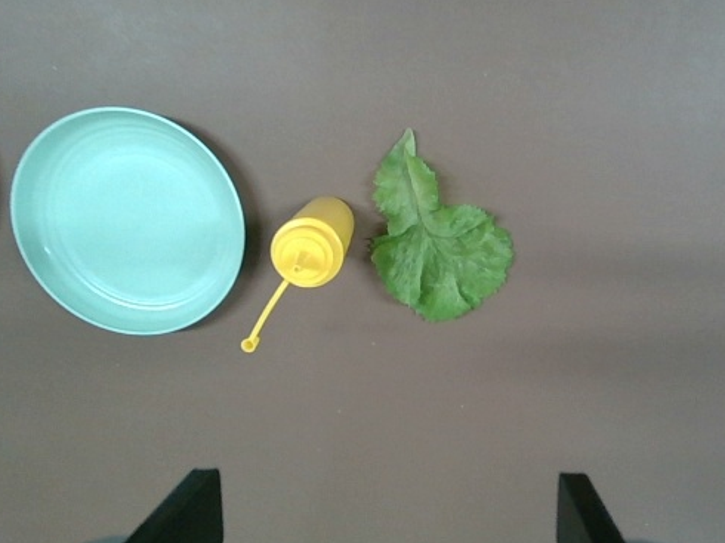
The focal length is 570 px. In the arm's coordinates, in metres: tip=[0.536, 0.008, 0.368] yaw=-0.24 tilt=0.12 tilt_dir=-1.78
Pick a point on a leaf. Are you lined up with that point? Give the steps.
Leaf: pixel (440, 256)
Going straight down, the gripper lands at: (414, 252)
Gap right in the picture ≈ 0.023 m
Gap up in the picture ≈ -0.005 m
Picture right, in the arm's axes = (cos(yaw), sin(yaw)) = (cos(-0.24), sin(-0.24)) = (0.971, -0.238)
Picture up, in the arm's axes = (-sin(yaw), cos(yaw)) = (0.238, 0.971)
Move = gap right * picture right + gap up * picture up = 0.023 * (0.971, -0.238) + (-0.005) * (0.238, 0.971) = (0.021, -0.010) m
New position = tip + move = (0.536, 0.008) + (0.021, -0.010) = (0.557, -0.002) m
Distance to move = sqrt(0.021^2 + (-0.010)^2) = 0.023 m
Lined up (within 0.02 m)? 0.023 >= 0.02, so no
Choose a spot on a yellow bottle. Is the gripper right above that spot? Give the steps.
Yellow bottle: pixel (308, 246)
Going straight down, the gripper lands at: (414, 252)
Gap right in the picture ≈ -0.064 m
Gap up in the picture ≈ 0.032 m
Picture right, in the arm's axes = (cos(yaw), sin(yaw)) = (cos(-0.24), sin(-0.24)) = (0.971, -0.238)
Picture up, in the arm's axes = (-sin(yaw), cos(yaw)) = (0.238, 0.971)
Move = gap right * picture right + gap up * picture up = -0.064 * (0.971, -0.238) + 0.032 * (0.238, 0.971) = (-0.055, 0.046) m
New position = tip + move = (0.536, 0.008) + (-0.055, 0.046) = (0.481, 0.054) m
Distance to move = sqrt((-0.055)^2 + 0.046^2) = 0.072 m
Lined up (within 0.02 m)? 0.072 >= 0.02, so no
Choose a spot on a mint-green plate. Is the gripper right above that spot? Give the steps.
Mint-green plate: pixel (127, 224)
Going straight down, the gripper lands at: (414, 252)
Gap right in the picture ≈ -0.256 m
Gap up in the picture ≈ 0.027 m
Picture right, in the arm's axes = (cos(yaw), sin(yaw)) = (cos(-0.24), sin(-0.24)) = (0.971, -0.238)
Picture up, in the arm's axes = (-sin(yaw), cos(yaw)) = (0.238, 0.971)
Move = gap right * picture right + gap up * picture up = -0.256 * (0.971, -0.238) + 0.027 * (0.238, 0.971) = (-0.242, 0.087) m
New position = tip + move = (0.536, 0.008) + (-0.242, 0.087) = (0.294, 0.095) m
Distance to move = sqrt((-0.242)^2 + 0.087^2) = 0.257 m
Lined up (within 0.02 m)? 0.257 >= 0.02, so no
